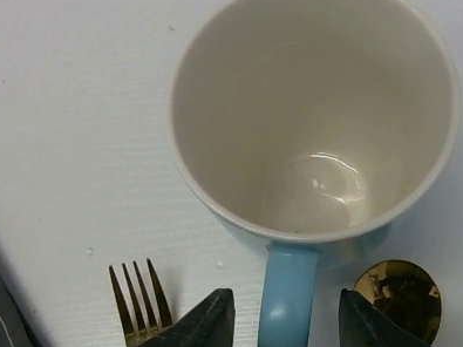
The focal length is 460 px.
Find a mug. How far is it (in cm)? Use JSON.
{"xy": [305, 55], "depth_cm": 14.9}
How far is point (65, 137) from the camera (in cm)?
24.6
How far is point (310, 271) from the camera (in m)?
0.123
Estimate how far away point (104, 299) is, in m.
0.221
